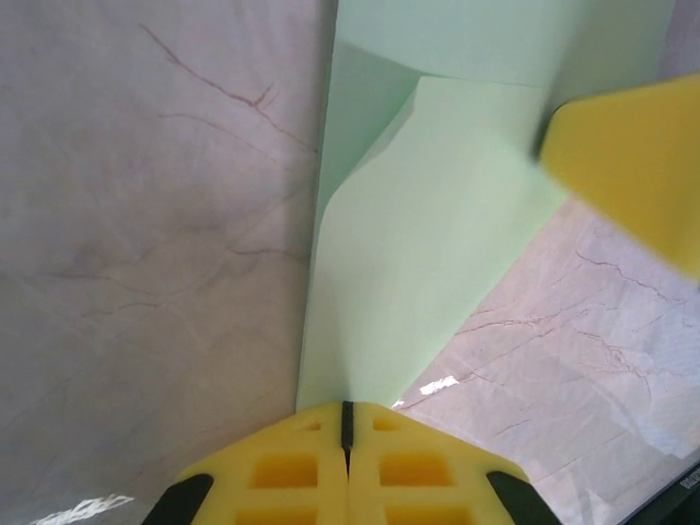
Q: Farther one, the paper near <427, 252> or the spot at <181, 196>?
A: The paper near <427, 252>, I'd say.
Q: Am I right that the spot at <270, 318> is closer to the camera than the spot at <608, 438>, or not?
A: yes
Q: Need the closer of the spot at <660, 281> and the spot at <369, 335> to the camera.
A: That would be the spot at <369, 335>.
Q: Tell me if the spot at <648, 158> is nearer to the camera than 30 mm.
A: no
Q: From this vantage point, how far off is the spot at <427, 71>, in millimetres?
A: Somewhere near 74 mm.
Q: The paper near <427, 252> to the spot at <427, 71>, how far, in millimetres?
A: Best guess: 34 mm.
Q: distance from the spot at <369, 335> to the spot at <648, 158>, in millimetres?
A: My estimate is 59 mm.
Q: What's the straight distance from the spot at <660, 281> over to the spot at <608, 438>, in millimetres?
A: Just about 82 mm.
